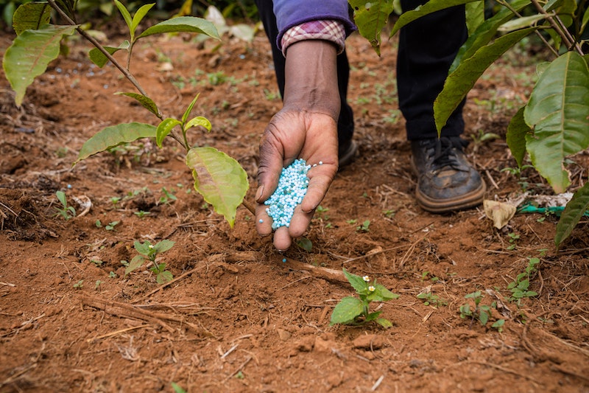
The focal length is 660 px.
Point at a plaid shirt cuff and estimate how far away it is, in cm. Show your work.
Position in the image: (315, 34)
Endpoints: (282, 36), (344, 32)
Span in the image = sqrt((344 - 282)**2 + (36 - 32)**2) = 62 px
True span ~ 8.2 cm
Distance = focal length * true span / span in the image = 660 * 8.2 / 62 = 87.3 cm
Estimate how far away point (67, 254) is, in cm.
79.7
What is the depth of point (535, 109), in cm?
67.3
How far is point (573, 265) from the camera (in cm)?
76.1
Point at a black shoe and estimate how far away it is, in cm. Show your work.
Position in the image: (445, 175)
Endpoints: (422, 139), (465, 208)
Span in the image = sqrt((465 - 422)**2 + (208 - 139)**2) = 81 px
True span ~ 11.7 cm
Distance = focal length * true span / span in the image = 660 * 11.7 / 81 = 95.3 cm
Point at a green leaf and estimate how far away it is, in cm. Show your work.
Position in the image: (471, 75)
Endpoints: (434, 118), (528, 28)
Span in the image = sqrt((528 - 434)**2 + (118 - 28)**2) = 130 px
True span ~ 14.2 cm
Distance = focal length * true span / span in the image = 660 * 14.2 / 130 = 72.1 cm
